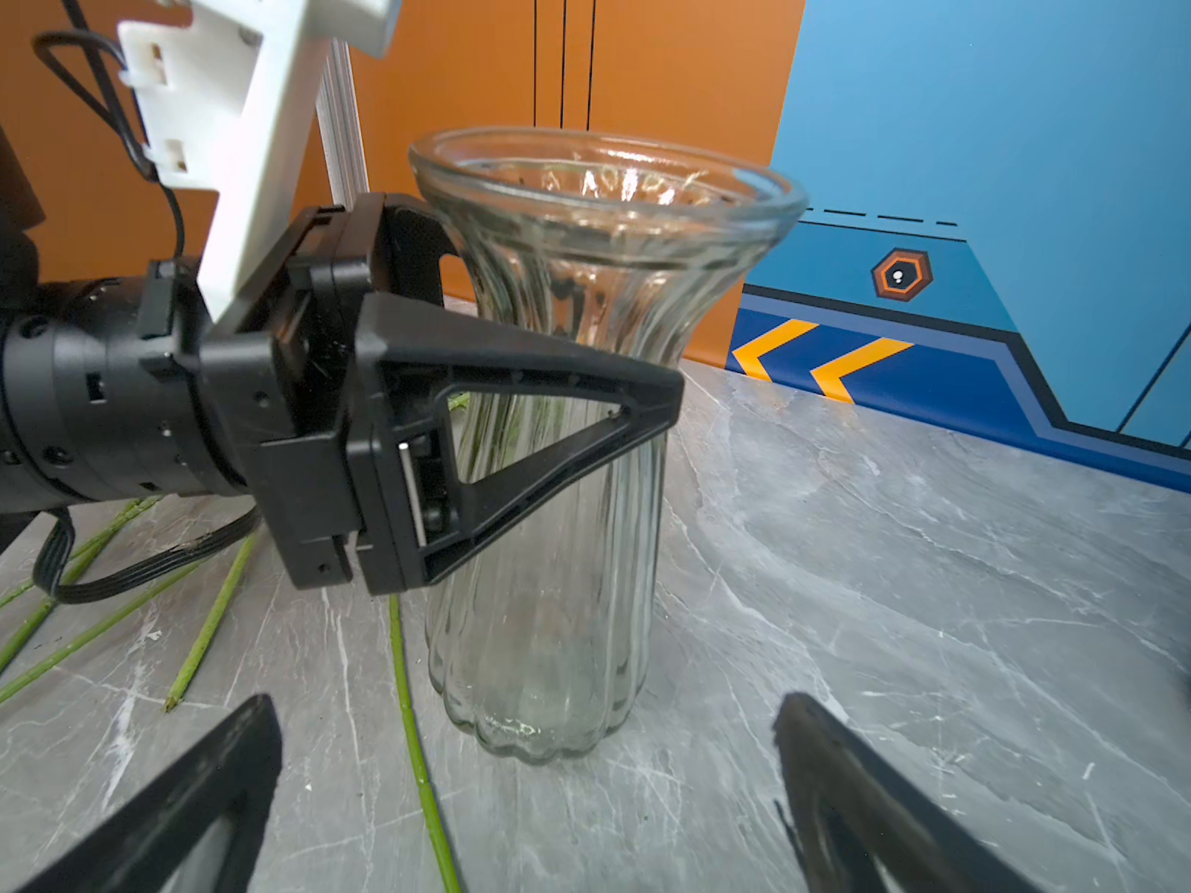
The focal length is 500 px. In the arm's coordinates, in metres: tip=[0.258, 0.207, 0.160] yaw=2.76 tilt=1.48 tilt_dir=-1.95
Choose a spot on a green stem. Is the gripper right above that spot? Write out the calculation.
Green stem: pixel (193, 658)
Spot straight below the gripper: below the image
Offset right in the image: about -0.178 m
Offset up in the image: about 0.116 m
Image right, in the arm's axes = (cos(yaw), sin(yaw)) = (cos(2.76), sin(2.76)) = (-0.928, 0.372)
Image up, in the arm's axes = (-sin(yaw), cos(yaw)) = (-0.372, -0.928)
Move = offset right * image right + offset up * image up = -0.178 * (-0.928, 0.372) + 0.116 * (-0.372, -0.928) = (0.122, -0.174) m
Goal = tip + move = (0.258, 0.207) + (0.122, -0.174) = (0.380, 0.033) m
Length of the move = sqrt(0.122^2 + (-0.174)^2) = 0.213 m
Lined up (within 0.02 m)? 0.213 >= 0.02, so no
